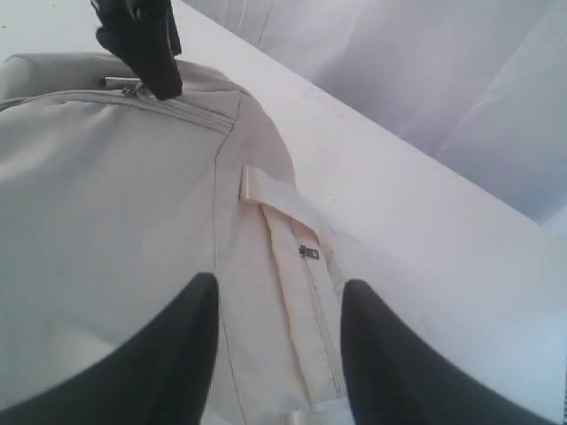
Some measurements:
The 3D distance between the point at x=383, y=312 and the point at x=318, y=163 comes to 570 mm.
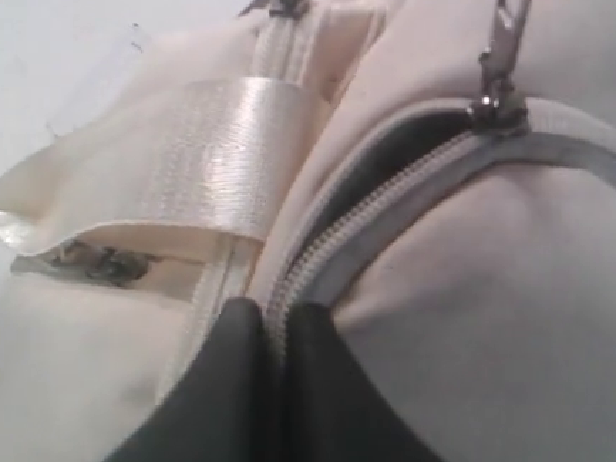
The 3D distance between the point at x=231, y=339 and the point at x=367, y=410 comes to 24 mm.
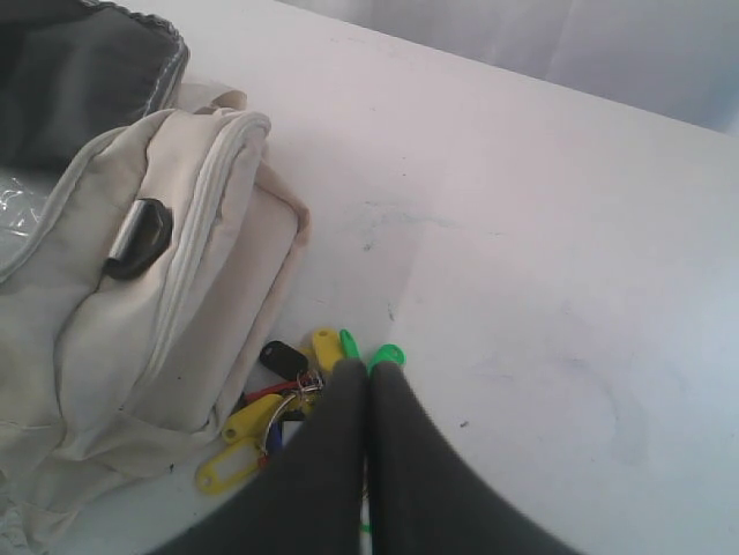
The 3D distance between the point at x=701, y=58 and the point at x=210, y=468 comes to 670 mm.
